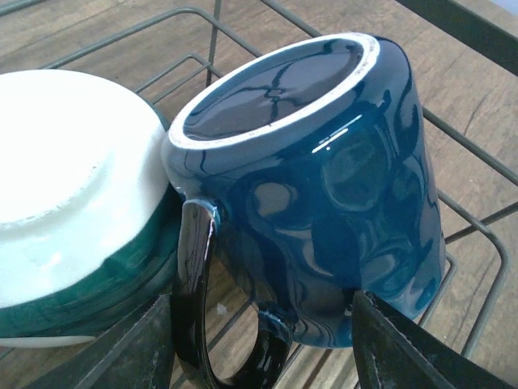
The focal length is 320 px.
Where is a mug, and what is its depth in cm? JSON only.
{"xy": [297, 162], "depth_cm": 7.5}
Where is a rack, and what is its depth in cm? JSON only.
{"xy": [500, 53], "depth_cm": 32.1}
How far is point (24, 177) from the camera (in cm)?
9.1
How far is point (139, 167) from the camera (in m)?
0.099
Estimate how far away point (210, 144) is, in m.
0.083
